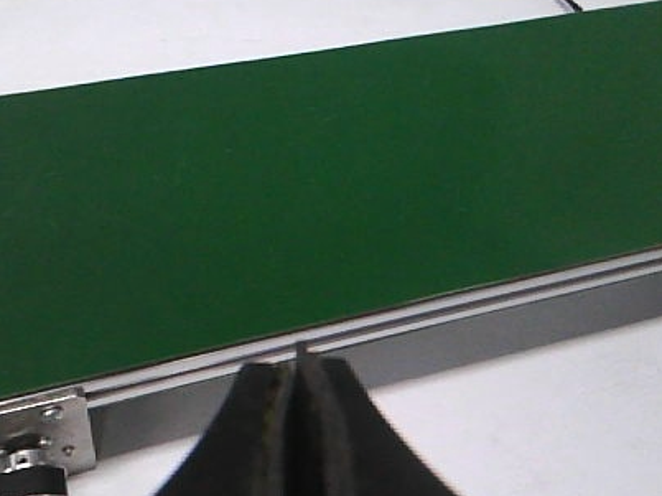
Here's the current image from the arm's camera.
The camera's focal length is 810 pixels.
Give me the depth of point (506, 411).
0.377 meters or so.
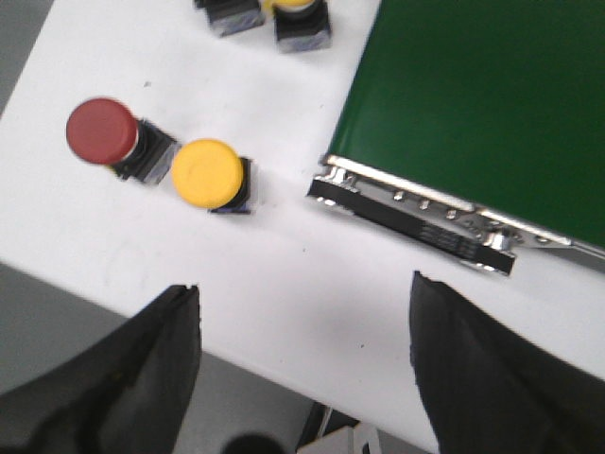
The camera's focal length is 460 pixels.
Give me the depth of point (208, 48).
0.330 meters or so.
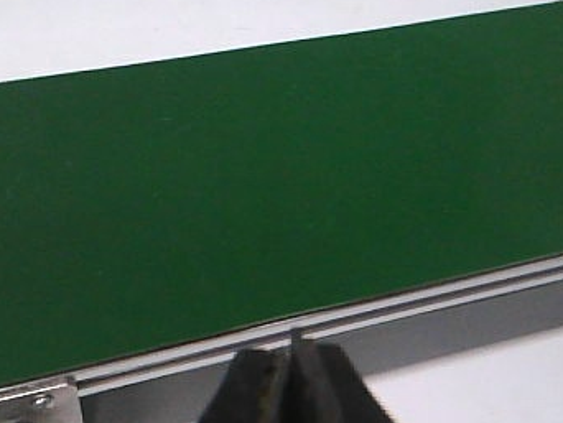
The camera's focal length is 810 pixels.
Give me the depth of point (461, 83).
0.393 meters or so.
